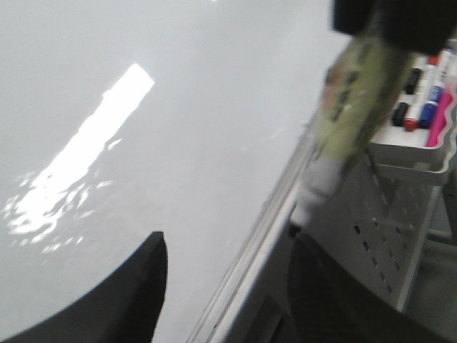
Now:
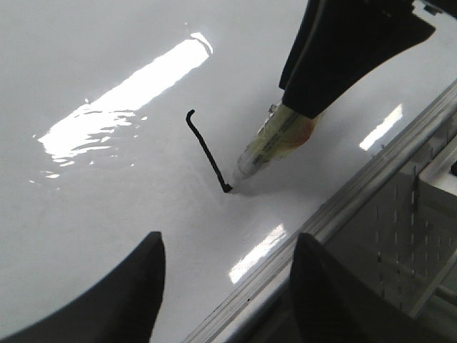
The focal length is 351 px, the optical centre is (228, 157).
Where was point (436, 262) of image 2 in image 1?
[417, 212]
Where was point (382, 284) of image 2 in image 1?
[370, 251]
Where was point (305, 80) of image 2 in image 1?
moved
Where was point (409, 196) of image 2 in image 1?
[363, 160]
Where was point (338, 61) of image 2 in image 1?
moved
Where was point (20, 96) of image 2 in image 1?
out of view
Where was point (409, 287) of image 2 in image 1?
[399, 245]
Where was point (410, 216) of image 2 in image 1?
[372, 178]
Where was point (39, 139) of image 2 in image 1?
out of view
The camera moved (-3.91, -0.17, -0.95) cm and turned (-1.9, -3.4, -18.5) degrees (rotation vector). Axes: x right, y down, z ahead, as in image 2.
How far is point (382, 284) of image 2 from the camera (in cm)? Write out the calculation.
Match in image 1: (370, 251)
Lens distortion: small
Corrected for the turn = (370, 251) rotated by (1.9, 3.4, 18.5) degrees = (357, 285)
Parallax in x = 357 - 382 = -25 px
Pixels from centre = 357 - 228 = 129 px
Depth = (focal length × move right - pixels from centre × move ahead) / parallax = (351 × (-3.91) - 129 × (-0.95)) / (-25) = (-1372.41 - (-122.55)) / (-25) = -1249.86 / (-25) = 50.0 cm
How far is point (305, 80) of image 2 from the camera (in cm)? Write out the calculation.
Match in image 1: it moved, so can't triangulate
Depth ≈ 18.1 cm
